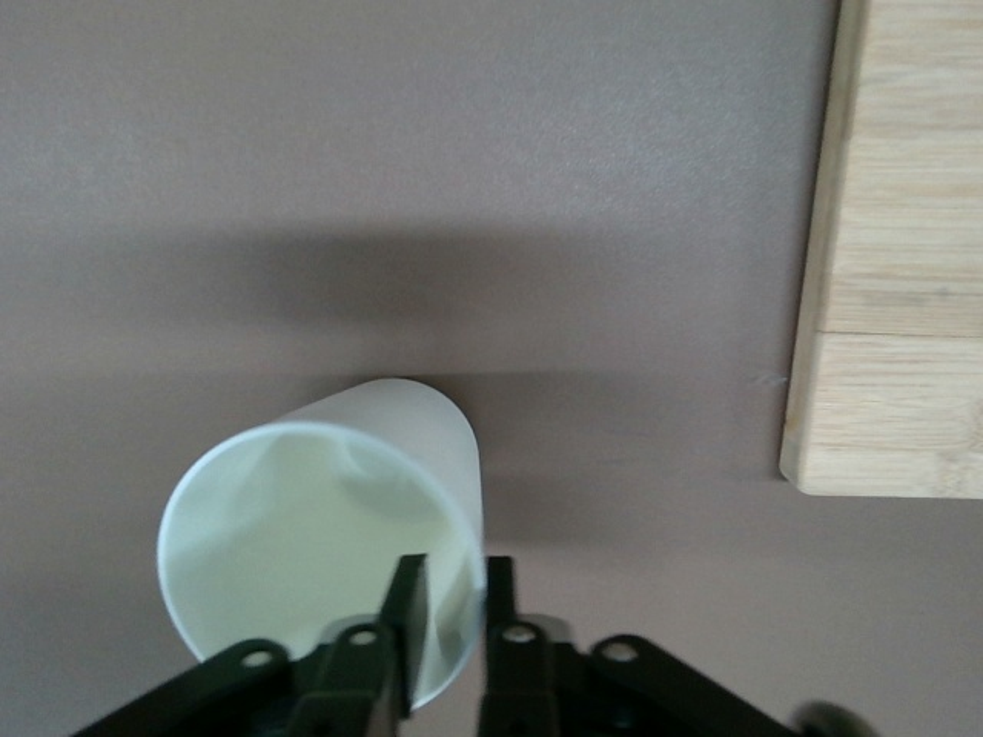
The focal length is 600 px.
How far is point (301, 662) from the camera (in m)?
0.117
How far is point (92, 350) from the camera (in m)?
0.205
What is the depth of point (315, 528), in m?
0.193
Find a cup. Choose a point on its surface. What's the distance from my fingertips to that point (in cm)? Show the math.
Where the fingertips would meet: pixel (455, 587), depth ≈ 16.4 cm
Cup: pixel (287, 525), depth ≈ 18.2 cm
Ahead = object depth − fingertip depth = 18.2 − 16.4 = 1.8 cm
Right of the fingertips ≈ -5.3 cm
Down from the fingertips ≈ -1.2 cm
Total distance = √(ahead² + right² + down²) = √(1.8² + (-5.3)² + (-1.2)²) = 5.7 cm
